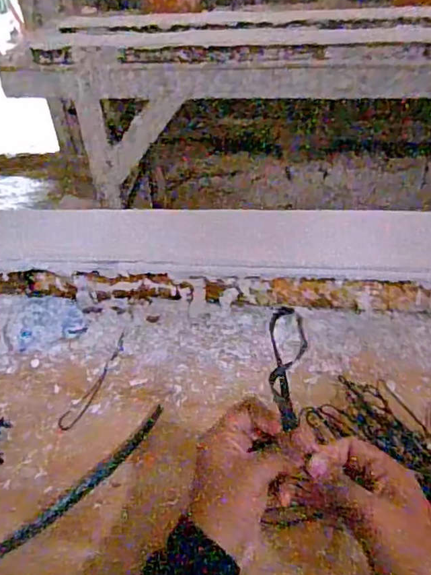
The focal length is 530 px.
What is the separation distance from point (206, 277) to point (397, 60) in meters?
1.00

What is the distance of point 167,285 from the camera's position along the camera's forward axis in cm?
63.1

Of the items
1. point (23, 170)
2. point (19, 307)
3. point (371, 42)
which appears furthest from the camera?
point (23, 170)

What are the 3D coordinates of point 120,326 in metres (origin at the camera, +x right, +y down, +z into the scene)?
(-0.115, 0.047, 0.626)

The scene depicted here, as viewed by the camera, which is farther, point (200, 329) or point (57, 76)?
point (57, 76)

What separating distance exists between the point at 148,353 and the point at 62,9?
2.03 meters

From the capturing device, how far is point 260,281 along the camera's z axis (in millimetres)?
619

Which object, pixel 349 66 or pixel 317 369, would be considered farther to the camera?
pixel 349 66

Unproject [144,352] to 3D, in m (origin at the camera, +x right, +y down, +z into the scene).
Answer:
(-0.082, 0.074, 0.598)

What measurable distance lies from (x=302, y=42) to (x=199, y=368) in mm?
1090

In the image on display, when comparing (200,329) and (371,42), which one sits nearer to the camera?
(200,329)

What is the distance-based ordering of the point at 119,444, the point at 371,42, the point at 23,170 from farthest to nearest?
the point at 23,170 > the point at 371,42 > the point at 119,444

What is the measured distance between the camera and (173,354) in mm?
595

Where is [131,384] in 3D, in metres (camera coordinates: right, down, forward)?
(-0.091, 0.104, 0.560)

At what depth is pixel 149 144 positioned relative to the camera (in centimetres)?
155.3

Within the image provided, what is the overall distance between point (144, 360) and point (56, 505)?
182mm

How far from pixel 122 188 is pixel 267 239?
3.681 ft

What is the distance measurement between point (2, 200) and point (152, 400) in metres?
2.06

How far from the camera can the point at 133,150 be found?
1.54 metres

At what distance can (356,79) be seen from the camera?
1.39m

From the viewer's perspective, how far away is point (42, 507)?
1.493ft

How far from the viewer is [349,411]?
514mm

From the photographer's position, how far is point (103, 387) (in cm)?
55.8
